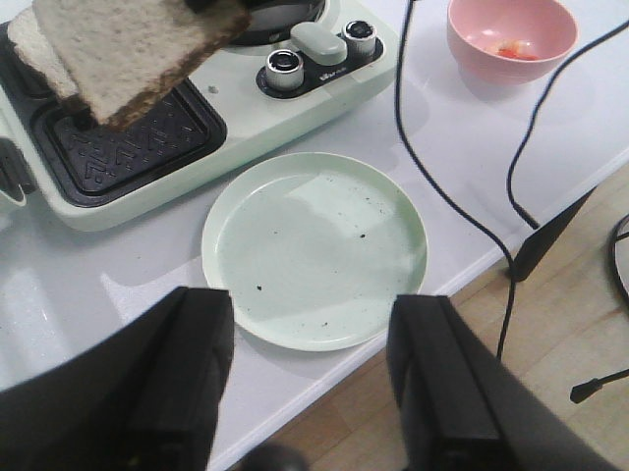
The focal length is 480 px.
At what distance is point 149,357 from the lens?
8.6 centimetres

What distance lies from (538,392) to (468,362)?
118.7cm

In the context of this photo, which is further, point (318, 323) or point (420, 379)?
point (318, 323)

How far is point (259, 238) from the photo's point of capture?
0.41m

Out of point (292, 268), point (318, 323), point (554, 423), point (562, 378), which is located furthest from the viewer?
point (562, 378)

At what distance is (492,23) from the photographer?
556mm

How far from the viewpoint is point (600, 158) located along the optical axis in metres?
0.48

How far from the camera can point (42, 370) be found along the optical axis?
1.158 feet

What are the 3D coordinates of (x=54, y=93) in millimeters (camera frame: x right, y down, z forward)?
(-219, -101, 408)

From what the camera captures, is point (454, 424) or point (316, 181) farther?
point (316, 181)

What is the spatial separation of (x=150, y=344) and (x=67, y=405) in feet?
0.07

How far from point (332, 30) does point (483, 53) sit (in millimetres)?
149

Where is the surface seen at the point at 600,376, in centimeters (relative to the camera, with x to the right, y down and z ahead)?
(66.2, 37.9, 113.0)

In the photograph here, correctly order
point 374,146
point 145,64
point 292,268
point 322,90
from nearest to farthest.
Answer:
point 145,64, point 292,268, point 322,90, point 374,146

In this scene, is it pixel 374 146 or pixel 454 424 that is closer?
pixel 454 424

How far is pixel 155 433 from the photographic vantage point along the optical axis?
0.238ft

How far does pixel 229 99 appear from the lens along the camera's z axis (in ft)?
1.40

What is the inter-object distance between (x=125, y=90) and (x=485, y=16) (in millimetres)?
434

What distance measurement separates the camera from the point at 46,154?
1.270ft

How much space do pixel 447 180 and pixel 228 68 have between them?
0.758 feet

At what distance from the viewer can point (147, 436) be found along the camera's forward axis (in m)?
0.07

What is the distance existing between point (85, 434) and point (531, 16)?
0.60 metres

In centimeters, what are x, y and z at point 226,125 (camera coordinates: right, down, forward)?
(-7.5, -7.5, 40.9)
